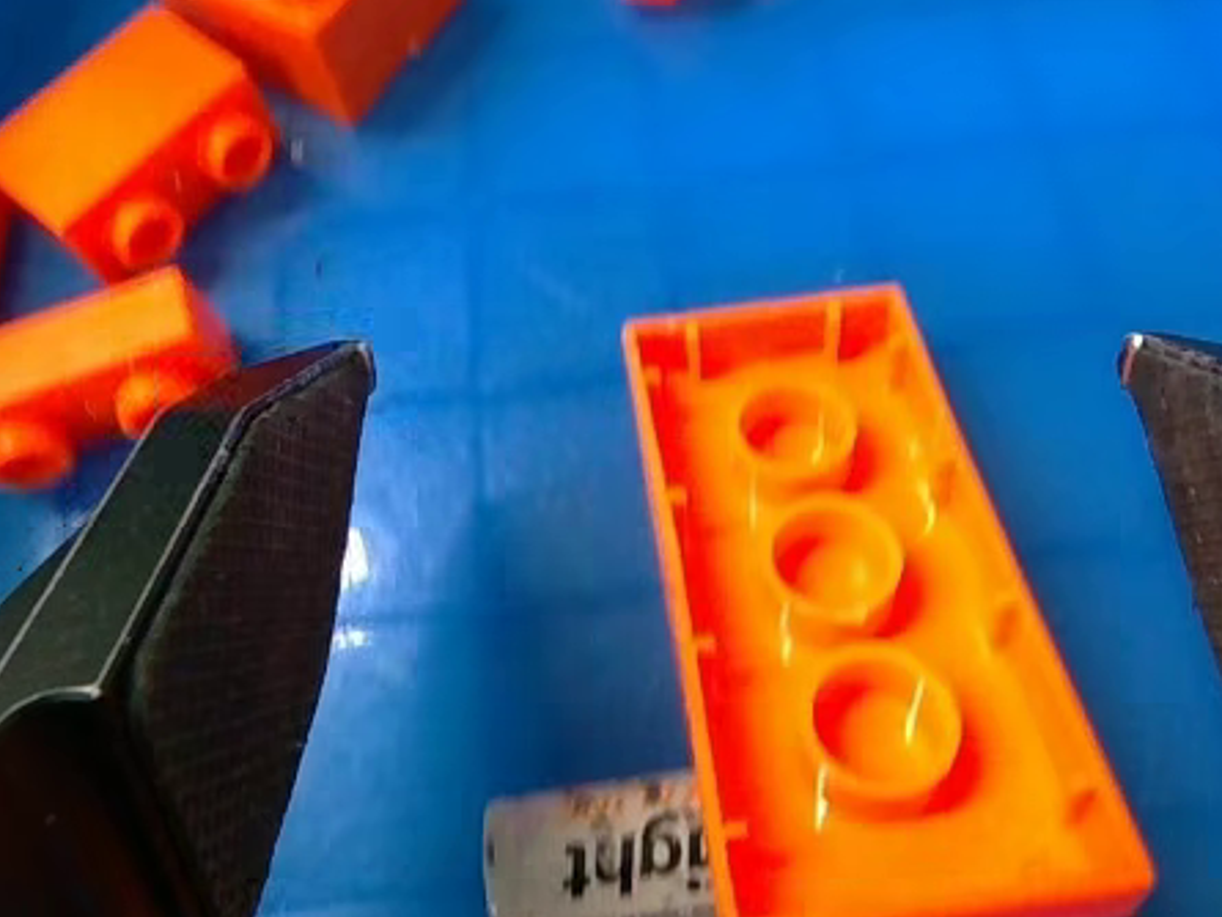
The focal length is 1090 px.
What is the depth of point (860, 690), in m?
0.100
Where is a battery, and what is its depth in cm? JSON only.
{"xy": [602, 874], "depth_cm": 9.6}
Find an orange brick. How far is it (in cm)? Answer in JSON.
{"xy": [871, 624], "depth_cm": 10.2}
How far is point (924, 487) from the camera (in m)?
0.112
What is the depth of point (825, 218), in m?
0.139
